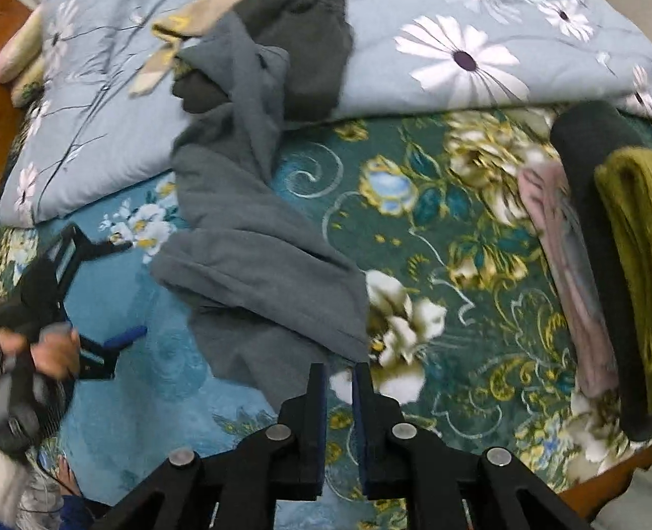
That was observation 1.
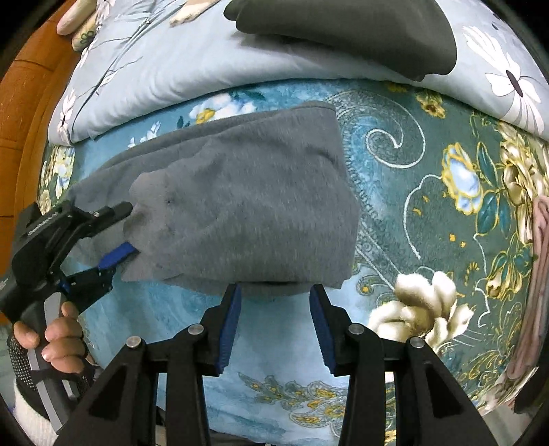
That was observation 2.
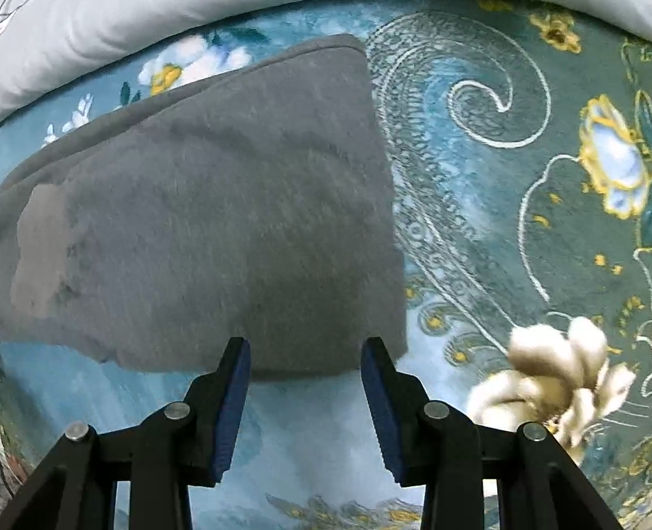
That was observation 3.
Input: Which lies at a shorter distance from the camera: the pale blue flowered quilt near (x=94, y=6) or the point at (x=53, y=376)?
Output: the pale blue flowered quilt near (x=94, y=6)
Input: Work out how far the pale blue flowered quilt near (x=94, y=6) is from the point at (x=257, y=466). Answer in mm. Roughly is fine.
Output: 390 millimetres
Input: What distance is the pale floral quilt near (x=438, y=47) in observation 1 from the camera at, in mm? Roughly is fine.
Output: 387 millimetres
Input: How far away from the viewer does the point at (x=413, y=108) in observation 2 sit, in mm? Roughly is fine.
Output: 173 millimetres
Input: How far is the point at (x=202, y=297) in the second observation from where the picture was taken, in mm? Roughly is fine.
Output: 239 millimetres
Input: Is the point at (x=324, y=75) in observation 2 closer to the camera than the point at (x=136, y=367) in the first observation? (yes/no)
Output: yes
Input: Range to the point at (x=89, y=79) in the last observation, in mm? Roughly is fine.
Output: 212 millimetres
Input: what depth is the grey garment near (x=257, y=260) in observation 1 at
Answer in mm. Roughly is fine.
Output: 345 millimetres
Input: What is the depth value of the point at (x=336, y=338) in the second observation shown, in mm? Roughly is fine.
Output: 75 millimetres
